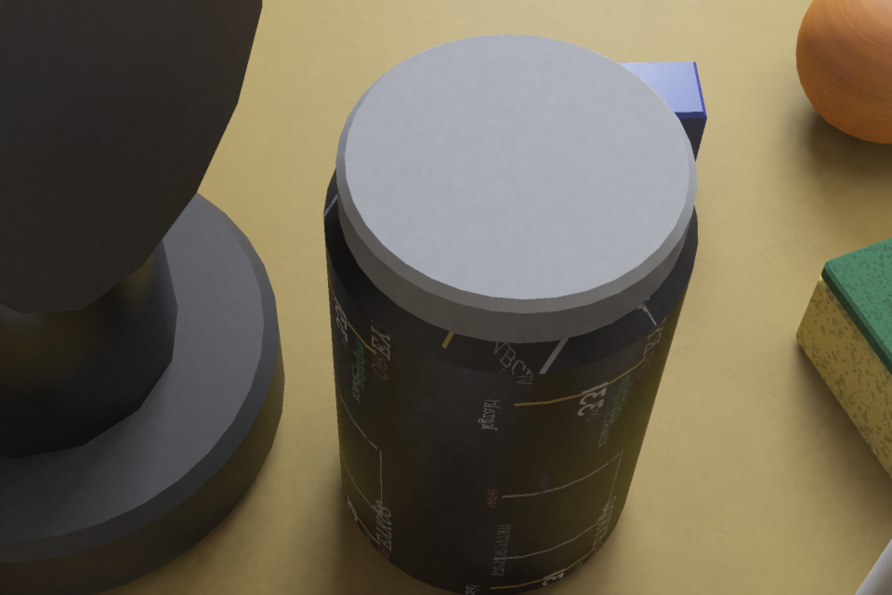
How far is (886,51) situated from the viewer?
456 millimetres

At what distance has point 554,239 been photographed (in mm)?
293

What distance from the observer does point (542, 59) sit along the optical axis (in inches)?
12.69

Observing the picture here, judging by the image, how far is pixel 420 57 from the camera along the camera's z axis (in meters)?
0.322

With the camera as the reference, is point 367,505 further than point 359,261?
Yes

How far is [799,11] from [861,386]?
0.177 meters

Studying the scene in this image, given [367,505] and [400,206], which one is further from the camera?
[367,505]

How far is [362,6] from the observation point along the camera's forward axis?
531mm

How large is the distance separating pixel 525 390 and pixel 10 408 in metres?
0.139

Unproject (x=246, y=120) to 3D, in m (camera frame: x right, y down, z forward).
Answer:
(-0.069, -0.062, 0.498)

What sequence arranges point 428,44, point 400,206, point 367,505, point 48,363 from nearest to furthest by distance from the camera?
point 400,206 < point 48,363 < point 367,505 < point 428,44

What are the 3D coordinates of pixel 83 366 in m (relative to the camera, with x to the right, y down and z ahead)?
(-0.091, 0.017, 0.359)

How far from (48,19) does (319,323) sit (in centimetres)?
21.2

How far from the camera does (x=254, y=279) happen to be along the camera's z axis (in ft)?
1.366

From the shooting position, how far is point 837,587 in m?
0.404

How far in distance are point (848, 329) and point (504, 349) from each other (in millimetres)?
160

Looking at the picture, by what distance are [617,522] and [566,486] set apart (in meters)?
0.065

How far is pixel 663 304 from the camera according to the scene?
12.10 inches

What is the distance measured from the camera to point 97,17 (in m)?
0.262

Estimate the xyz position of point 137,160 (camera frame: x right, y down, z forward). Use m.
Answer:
(-0.064, -0.029, 0.297)

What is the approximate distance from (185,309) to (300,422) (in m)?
0.050

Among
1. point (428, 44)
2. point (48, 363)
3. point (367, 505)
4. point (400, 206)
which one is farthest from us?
point (428, 44)

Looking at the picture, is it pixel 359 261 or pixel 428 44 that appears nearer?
pixel 359 261
